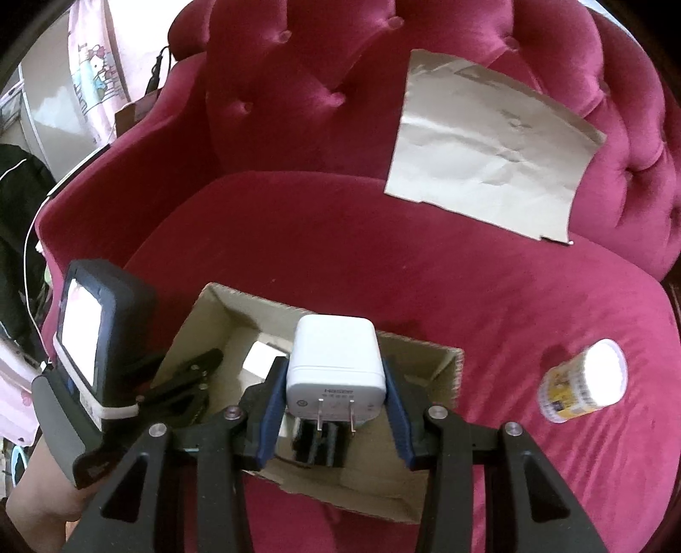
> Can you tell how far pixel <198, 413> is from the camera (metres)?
About 0.145m
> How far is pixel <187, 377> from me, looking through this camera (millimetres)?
About 168mm
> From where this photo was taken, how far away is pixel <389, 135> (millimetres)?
About 336mm
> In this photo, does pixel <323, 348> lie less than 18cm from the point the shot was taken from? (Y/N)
Y
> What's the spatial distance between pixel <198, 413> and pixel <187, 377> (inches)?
About 1.4in
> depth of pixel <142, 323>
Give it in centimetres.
About 9.8cm
